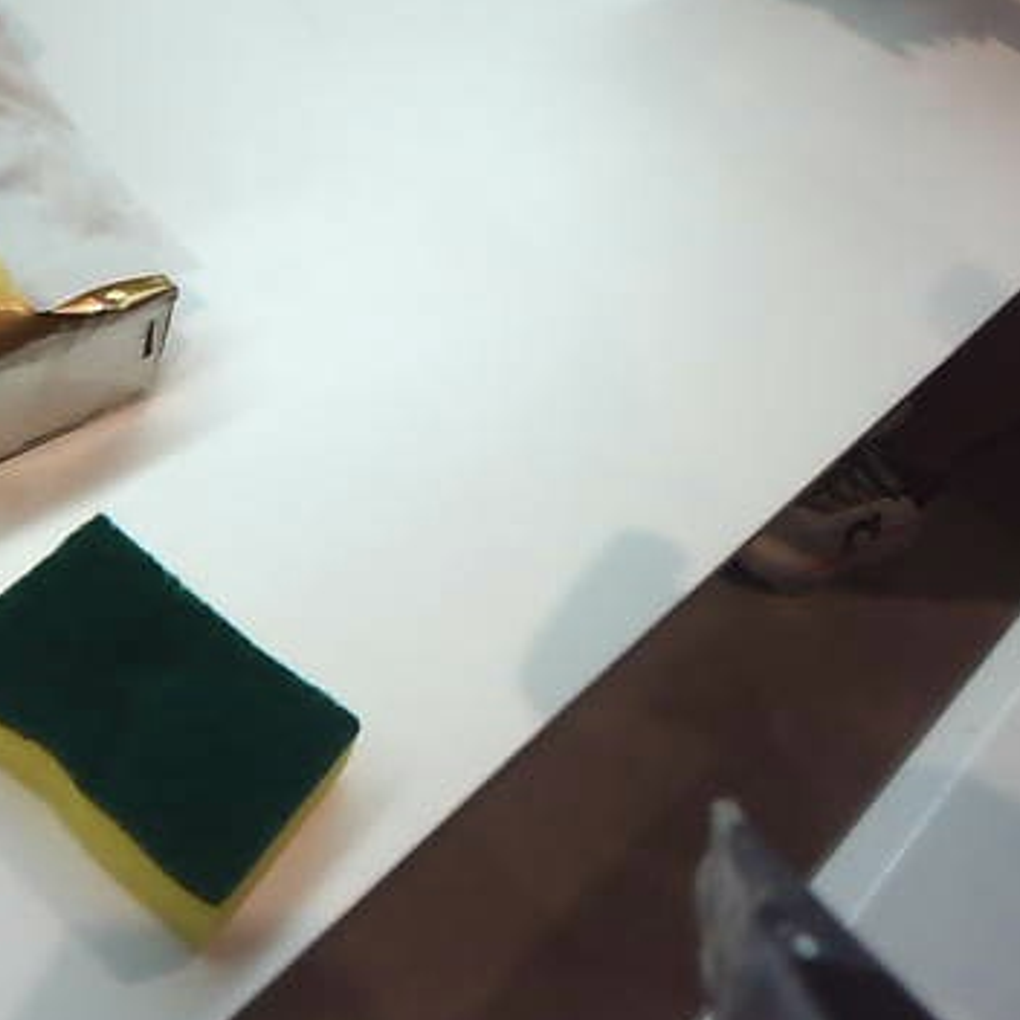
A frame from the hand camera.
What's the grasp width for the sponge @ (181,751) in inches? 2.7 in
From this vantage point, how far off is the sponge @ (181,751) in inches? 14.1 in
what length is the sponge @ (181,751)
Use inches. 4.0 in
